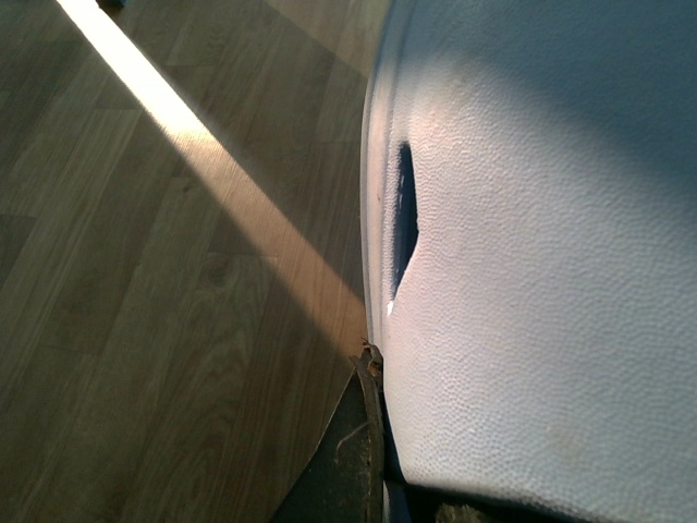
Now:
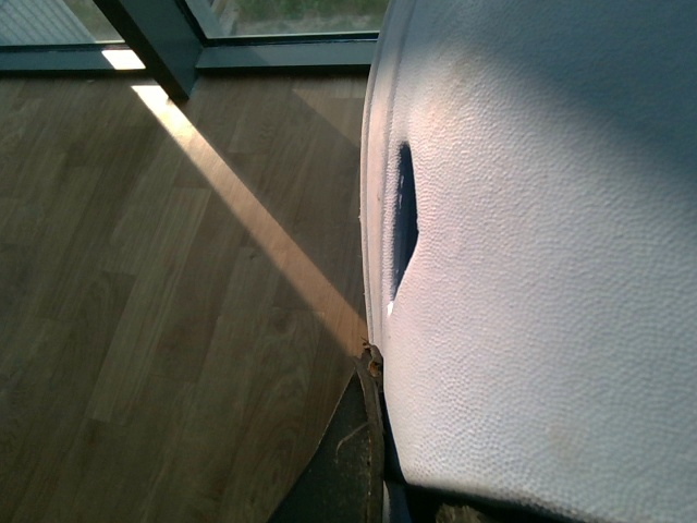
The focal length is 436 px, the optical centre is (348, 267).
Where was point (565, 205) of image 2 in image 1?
moved
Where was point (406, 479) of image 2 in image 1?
on the gripper
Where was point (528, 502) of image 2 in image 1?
on the gripper
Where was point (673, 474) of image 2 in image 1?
on the gripper
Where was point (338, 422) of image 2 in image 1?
on the gripper
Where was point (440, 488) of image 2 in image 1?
on the gripper
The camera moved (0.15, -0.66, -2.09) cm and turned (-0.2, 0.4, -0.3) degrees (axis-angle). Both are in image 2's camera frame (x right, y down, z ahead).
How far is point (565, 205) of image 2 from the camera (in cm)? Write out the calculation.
Match in image 1: it moved, so can't triangulate
Depth ≈ 5.8 cm
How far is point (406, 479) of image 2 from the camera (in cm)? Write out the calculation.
Match in image 1: it moves with the camera, so can't triangulate
Depth ≈ 6.7 cm
